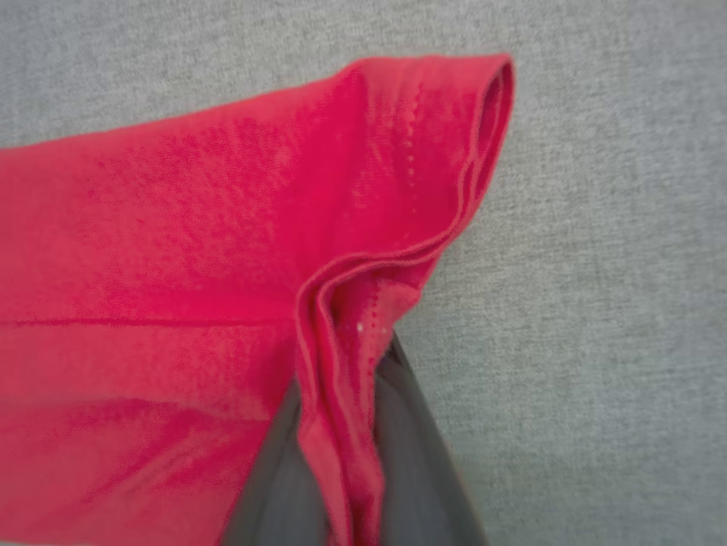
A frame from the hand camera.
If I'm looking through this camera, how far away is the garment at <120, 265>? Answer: 10.7 centimeters.
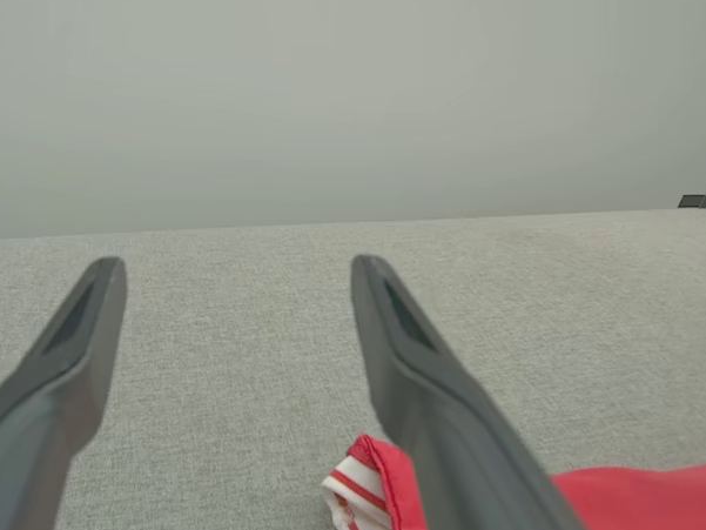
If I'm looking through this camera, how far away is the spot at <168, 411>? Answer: 27.9 centimeters.
